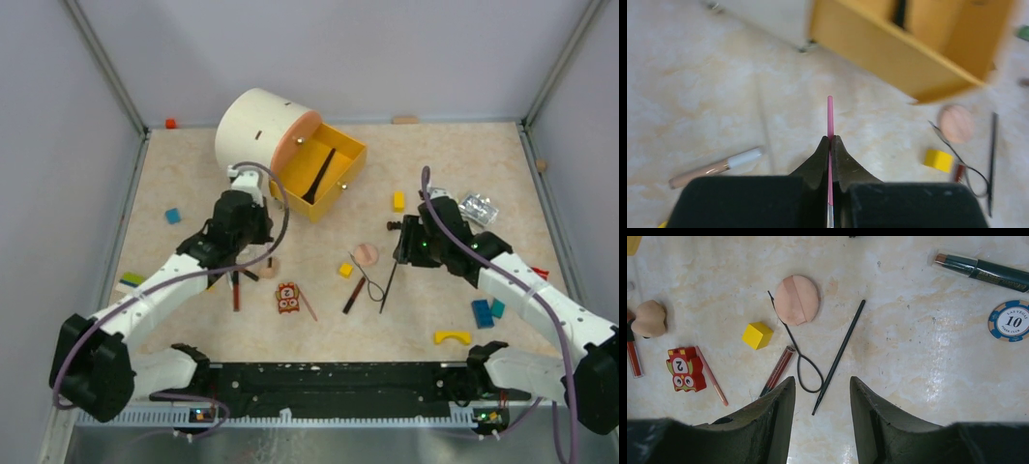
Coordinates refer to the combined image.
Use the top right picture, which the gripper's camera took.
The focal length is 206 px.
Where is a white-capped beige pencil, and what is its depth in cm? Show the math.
Position in the image: (717, 166)
Edge pixels: (669, 184), (763, 151)
Span in pixels = √((763 − 669)² + (184 − 151)²) = 100 px
Physical span ≈ 11.3 cm
Distance = focal length × physical span / span in pixels = 206 × 11.3 / 100 = 23.3 cm
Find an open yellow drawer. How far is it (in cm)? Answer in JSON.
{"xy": [911, 61], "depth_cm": 14.5}
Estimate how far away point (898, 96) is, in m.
0.308
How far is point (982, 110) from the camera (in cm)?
33.7
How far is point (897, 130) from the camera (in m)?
0.303
